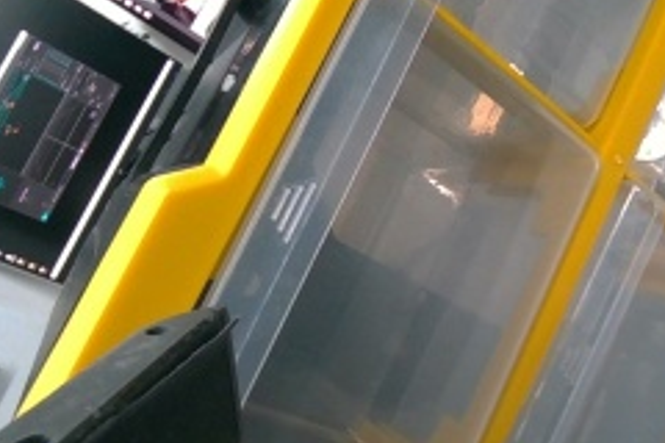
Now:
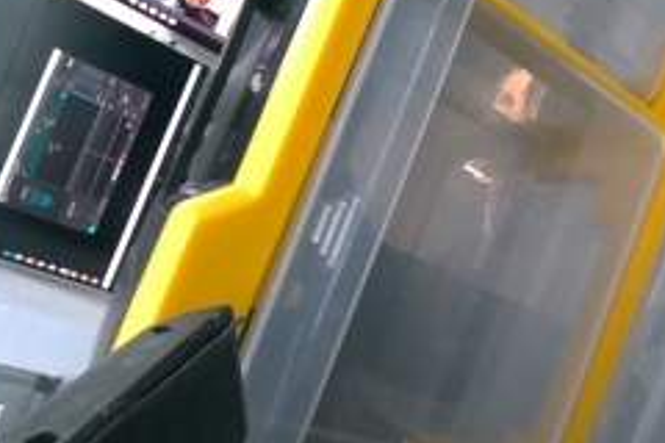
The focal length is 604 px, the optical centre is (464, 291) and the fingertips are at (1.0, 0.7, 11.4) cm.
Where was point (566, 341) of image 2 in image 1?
[498, 338]
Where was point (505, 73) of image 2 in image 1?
[467, 94]
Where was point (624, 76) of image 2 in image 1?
[569, 103]
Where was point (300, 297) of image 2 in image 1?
[256, 267]
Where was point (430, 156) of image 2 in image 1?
[392, 164]
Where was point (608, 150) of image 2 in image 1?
[549, 168]
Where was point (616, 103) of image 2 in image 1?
[557, 126]
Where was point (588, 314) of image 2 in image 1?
[520, 314]
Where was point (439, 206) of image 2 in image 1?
[395, 210]
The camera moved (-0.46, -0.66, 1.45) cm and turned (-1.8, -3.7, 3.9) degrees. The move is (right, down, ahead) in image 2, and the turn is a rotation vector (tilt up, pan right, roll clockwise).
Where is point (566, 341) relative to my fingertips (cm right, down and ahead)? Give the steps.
Same point in image 1: (498, 338)
Lens distortion: small
Without the rotation = (498, 338) rotated by (1.8, 3.7, -3.9) degrees = (540, 315)
Shift in x = 540 − 566 = -26 px
Pixels from centre = 540 − 464 = 76 px
Depth = (focal length × move right − pixels from centre × move ahead) / shift = (604 × (-0.46) − 76 × 1.45) / (-26) = (-277.84 − 110.2) / (-26) = -388.04 / (-26) = 14.9 cm
Right of the camera = (x − centre x) × depth / focal length = (566 − 464) × 14.9 / 604 = 2.5 cm
Down from the camera = (y − centre y) × depth / focal length = (341 − 291) × 14.9 / 604 = 1.2 cm
Offset = (right, down, depth) − fingertips = (2.5, 1.2, 14.9) − (1.0, 0.7, 11.4) = (1.5, 0.5, 3.5) cm
Between the fingers? no
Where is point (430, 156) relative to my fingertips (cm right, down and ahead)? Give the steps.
Same point in image 1: (392, 164)
Lens distortion: small
Without the rotation = (392, 164) rotated by (1.8, 3.7, -3.9) degrees = (422, 149)
Shift in x = 422 − 430 = -8 px, too small to triangulate
Depth ≈ 13.2 cm
Right of the camera = (x − centre x) × depth / focal length = (430 − 464) × 13.2 / 604 = -0.7 cm
Down from the camera = (y − centre y) × depth / focal length = (156 − 291) × 13.2 / 604 = -3.0 cm
Offset = (right, down, depth) − fingertips = (-0.7, -3.0, 13.2) − (1.0, 0.7, 11.4) = (-1.7, -3.7, 1.8) cm
Between the fingers? no
